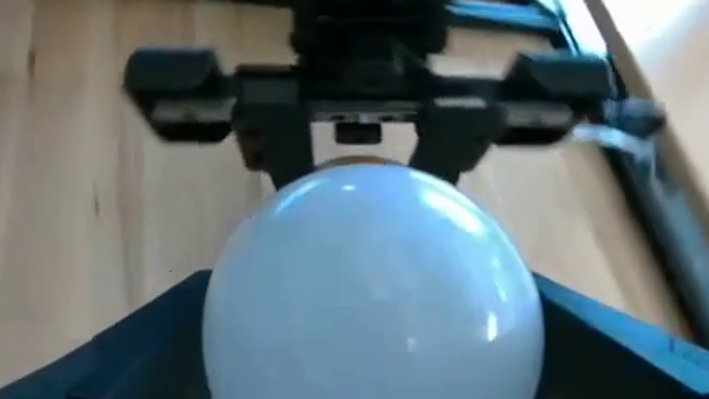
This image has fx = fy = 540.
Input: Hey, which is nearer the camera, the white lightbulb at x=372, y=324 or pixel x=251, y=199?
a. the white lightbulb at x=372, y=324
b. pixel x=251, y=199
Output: a.
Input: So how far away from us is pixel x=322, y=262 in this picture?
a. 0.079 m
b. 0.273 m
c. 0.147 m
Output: a.
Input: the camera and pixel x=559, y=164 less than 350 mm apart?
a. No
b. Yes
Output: a.
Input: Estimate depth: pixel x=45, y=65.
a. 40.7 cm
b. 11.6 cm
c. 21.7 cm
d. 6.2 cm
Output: a.
